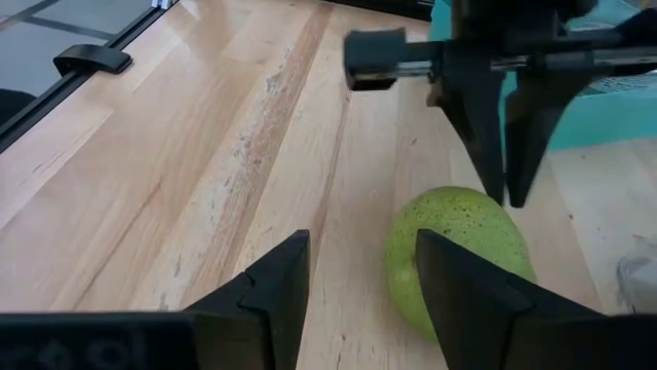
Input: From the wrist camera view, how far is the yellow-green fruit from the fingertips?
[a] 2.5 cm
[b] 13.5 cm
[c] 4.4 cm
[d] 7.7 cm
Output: [d] 7.7 cm
